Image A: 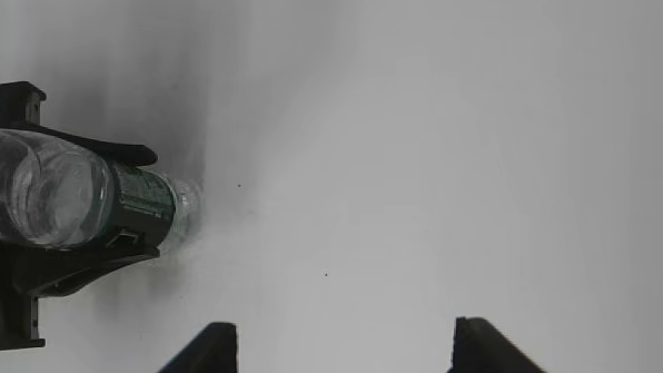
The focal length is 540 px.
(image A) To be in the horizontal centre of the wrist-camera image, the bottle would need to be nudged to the right.
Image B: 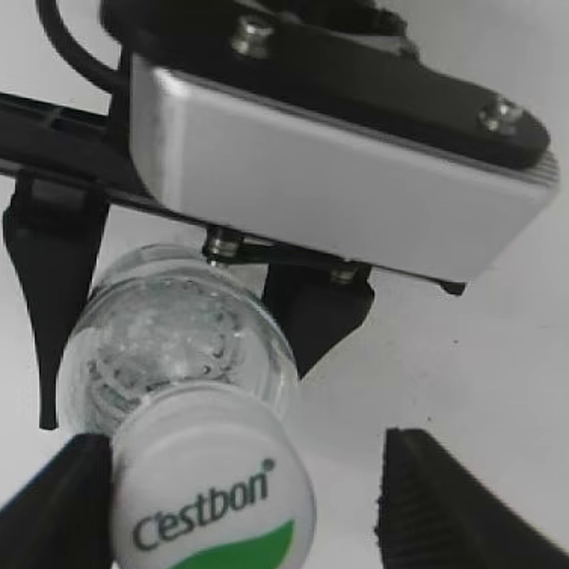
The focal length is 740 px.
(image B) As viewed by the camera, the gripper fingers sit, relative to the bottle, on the right.
